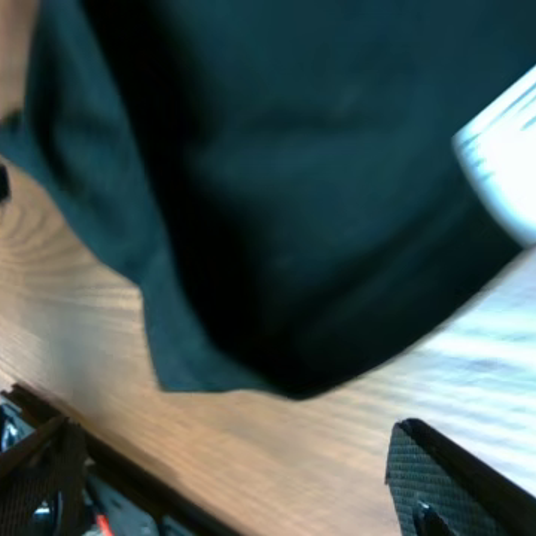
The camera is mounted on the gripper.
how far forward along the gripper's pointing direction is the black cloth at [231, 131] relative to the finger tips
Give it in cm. About 13.0cm.
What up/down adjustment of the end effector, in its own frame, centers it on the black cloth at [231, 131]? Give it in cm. 3.9cm up.
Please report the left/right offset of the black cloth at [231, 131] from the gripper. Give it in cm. 0.2cm to the left.
